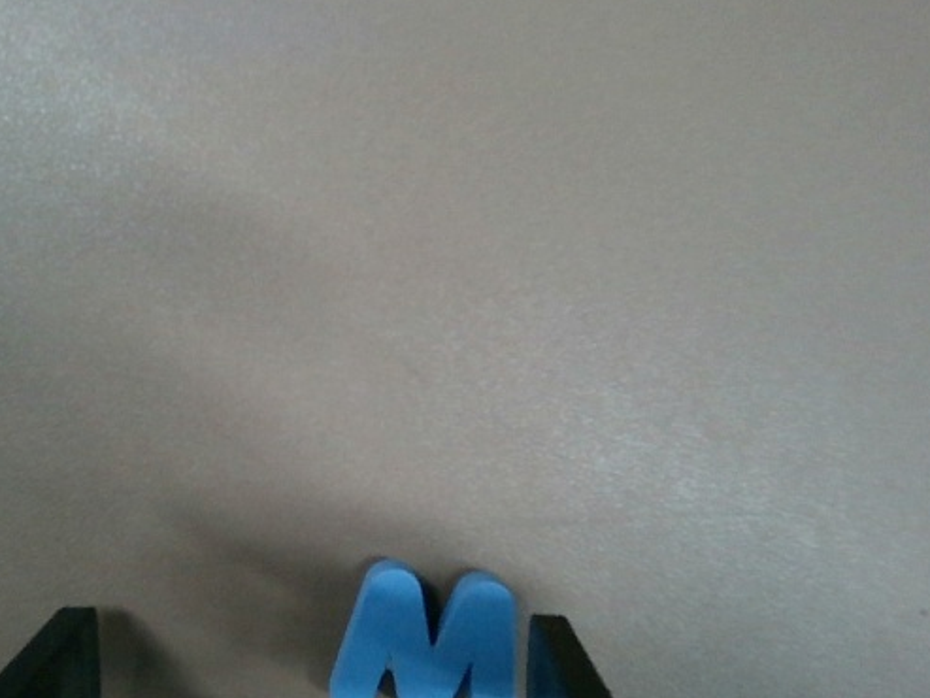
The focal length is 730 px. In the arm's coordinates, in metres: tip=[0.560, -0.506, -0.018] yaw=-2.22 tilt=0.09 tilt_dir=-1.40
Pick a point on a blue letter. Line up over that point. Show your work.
Blue letter: pixel (429, 646)
Spot straight below the gripper: (314, 650)
Error right in the image ≈ 0.023 m
Error up in the image ≈ 0.008 m
Image right, in the arm's axes = (cos(yaw), sin(yaw)) = (cos(-2.22), sin(-2.22)) = (-0.605, -0.797)
Image up, in the arm's axes = (-sin(yaw), cos(yaw)) = (0.797, -0.605)
Move = error right · image right + error up · image up = 0.023 · (-0.605, -0.797) + 0.008 · (0.797, -0.605) = (-0.008, -0.023) m
New position = tip + move = (0.560, -0.506) + (-0.008, -0.023) = (0.552, -0.529) m
Length of the move = √((-0.008)² + (-0.023)²) = 0.024 m
Lined up already (within 0.02 m)? 0.024 ≥ 0.02, so no
